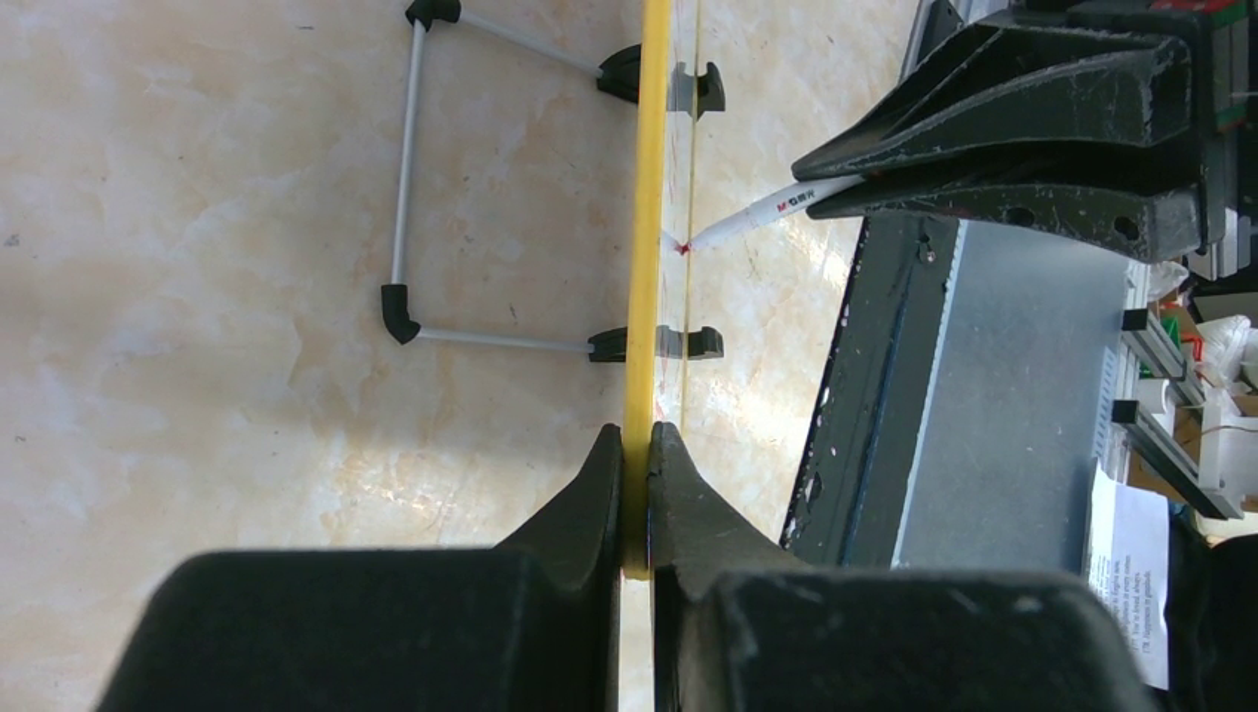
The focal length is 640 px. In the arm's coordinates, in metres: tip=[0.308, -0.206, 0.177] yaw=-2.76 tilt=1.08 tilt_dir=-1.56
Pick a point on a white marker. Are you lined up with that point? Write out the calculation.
White marker: at (797, 196)
Spot straight below the gripper: (431, 428)
Error right in the picture: about 0.101 m
Error up in the picture: about 0.090 m
Picture right, in the arm's axes = (cos(yaw), sin(yaw)) = (cos(-2.76), sin(-2.76)) = (-0.928, -0.372)
Picture up, in the arm's axes = (-sin(yaw), cos(yaw)) = (0.372, -0.928)
Move = error right * picture right + error up * picture up = 0.101 * (-0.928, -0.372) + 0.090 * (0.372, -0.928) = (-0.060, -0.121) m
New position = tip + move = (0.308, -0.206) + (-0.060, -0.121) = (0.248, -0.327) m
Length of the move = sqrt((-0.060)^2 + (-0.121)^2) = 0.135 m
Lined up (within 0.02 m)? 0.135 >= 0.02, so no
